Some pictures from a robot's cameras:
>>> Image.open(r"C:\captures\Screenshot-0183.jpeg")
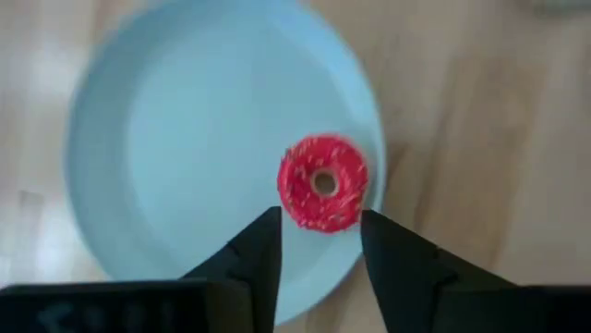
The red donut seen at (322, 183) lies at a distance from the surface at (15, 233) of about 243 mm.
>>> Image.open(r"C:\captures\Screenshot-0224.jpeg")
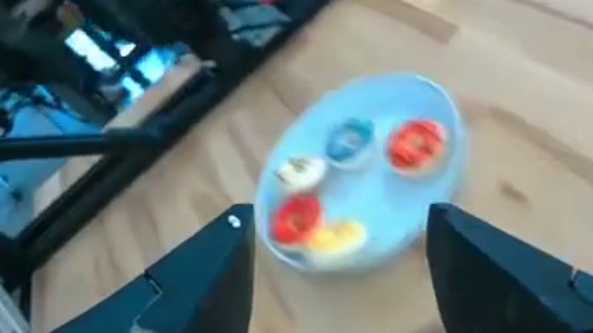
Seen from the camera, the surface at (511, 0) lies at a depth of 467 mm.
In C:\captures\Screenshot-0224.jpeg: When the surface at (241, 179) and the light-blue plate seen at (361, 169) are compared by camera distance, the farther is the surface at (241, 179).
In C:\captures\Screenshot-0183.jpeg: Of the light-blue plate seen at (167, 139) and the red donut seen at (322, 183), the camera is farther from the light-blue plate.
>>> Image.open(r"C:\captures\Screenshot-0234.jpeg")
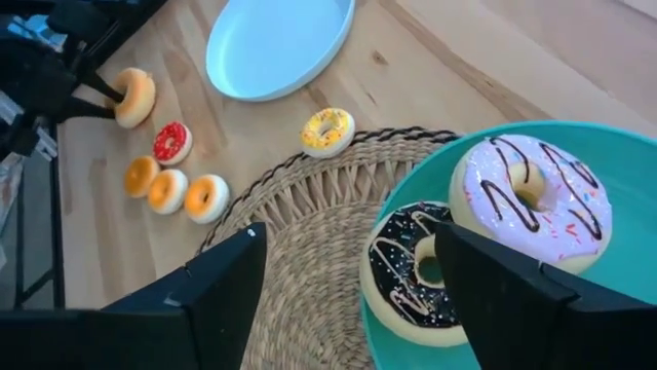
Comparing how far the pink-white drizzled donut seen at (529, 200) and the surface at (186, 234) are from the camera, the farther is the surface at (186, 234).
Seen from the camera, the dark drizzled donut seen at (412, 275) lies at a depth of 186 mm.
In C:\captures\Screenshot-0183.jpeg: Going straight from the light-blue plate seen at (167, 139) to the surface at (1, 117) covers 145 mm.
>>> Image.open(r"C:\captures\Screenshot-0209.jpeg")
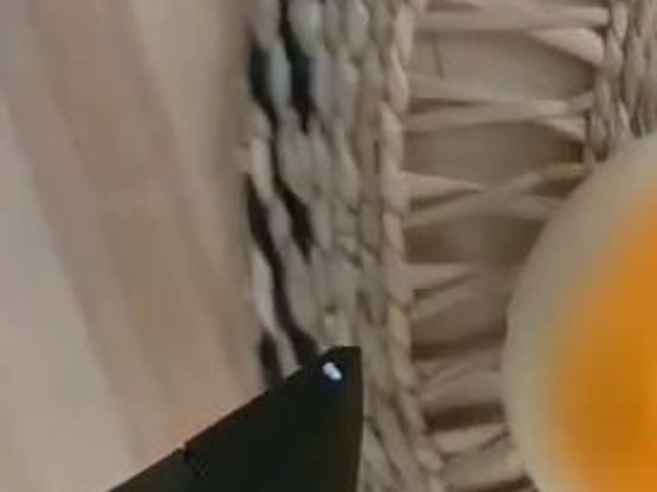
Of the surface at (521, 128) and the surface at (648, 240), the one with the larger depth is the surface at (521, 128).
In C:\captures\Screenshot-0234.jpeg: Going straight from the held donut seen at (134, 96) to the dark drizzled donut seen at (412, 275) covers 410 mm.
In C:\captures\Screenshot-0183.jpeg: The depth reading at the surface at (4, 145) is 224 mm.
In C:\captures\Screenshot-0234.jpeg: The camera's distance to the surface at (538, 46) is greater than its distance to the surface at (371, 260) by 55 mm.
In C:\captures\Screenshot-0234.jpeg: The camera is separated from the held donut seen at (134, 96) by 423 mm.
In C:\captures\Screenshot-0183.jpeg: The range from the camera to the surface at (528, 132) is 149 mm.
